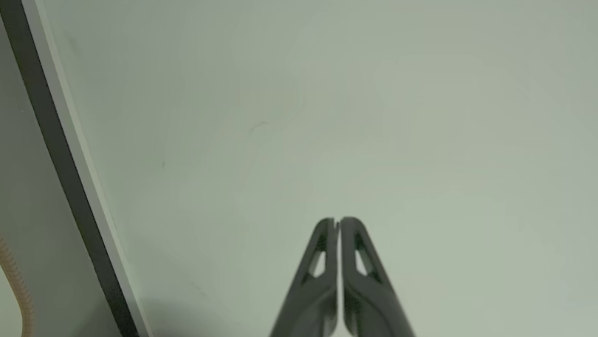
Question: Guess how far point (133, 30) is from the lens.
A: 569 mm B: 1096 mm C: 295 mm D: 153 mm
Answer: A

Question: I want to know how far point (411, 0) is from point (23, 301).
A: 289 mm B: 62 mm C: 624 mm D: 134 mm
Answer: C

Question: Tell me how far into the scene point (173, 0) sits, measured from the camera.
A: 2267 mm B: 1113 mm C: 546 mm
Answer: C

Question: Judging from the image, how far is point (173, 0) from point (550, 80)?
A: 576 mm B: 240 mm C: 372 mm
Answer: A

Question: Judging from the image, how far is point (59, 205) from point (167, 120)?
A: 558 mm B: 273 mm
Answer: B

